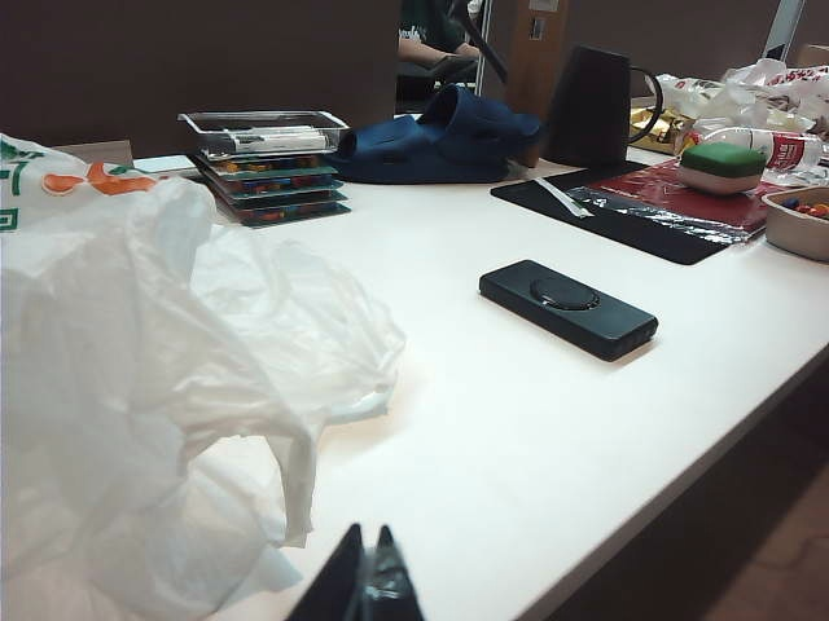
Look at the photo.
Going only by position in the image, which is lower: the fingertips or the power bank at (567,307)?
The fingertips.
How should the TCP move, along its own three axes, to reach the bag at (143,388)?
Left 8.8 cm, down 4.2 cm, forward 9.8 cm.
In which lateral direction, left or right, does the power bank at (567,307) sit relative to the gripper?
Right.
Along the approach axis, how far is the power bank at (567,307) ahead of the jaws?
35.3 cm.
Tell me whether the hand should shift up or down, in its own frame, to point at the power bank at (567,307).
Down.
